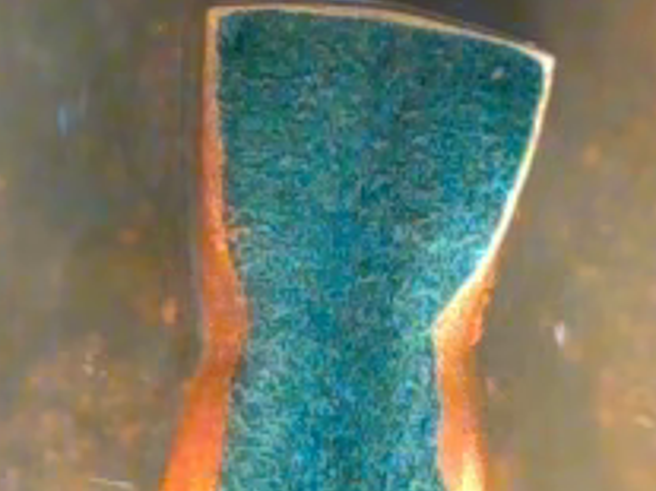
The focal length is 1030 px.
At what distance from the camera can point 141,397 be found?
0.183 metres

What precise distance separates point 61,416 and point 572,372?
0.092 meters

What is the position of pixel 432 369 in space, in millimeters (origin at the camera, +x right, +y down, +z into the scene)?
(16, 18, 151)

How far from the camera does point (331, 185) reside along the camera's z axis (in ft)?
0.482

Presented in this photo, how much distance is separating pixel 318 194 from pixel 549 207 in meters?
0.054

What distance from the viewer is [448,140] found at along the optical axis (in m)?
0.147

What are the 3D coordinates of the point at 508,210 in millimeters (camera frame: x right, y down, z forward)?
(27, -5, 151)

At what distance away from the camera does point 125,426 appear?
18.4 centimetres

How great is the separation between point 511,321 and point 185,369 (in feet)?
0.193

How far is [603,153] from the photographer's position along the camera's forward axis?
0.182 m

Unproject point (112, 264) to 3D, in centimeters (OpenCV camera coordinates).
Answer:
(-3.7, 0.3, 18.0)

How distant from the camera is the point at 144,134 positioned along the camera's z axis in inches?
7.00

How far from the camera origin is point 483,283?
0.153 meters

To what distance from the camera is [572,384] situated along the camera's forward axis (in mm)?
187

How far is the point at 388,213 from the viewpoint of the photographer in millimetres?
148

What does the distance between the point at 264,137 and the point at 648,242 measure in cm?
7.9
